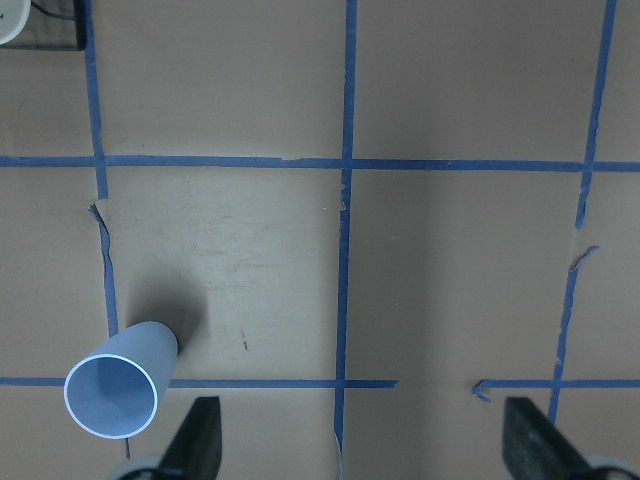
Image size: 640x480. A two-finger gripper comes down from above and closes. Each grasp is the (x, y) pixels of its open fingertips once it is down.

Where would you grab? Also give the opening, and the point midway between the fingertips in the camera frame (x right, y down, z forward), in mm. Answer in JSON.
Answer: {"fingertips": [[81, 352], [165, 408]], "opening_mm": 90, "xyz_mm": [-181, 129, 418]}

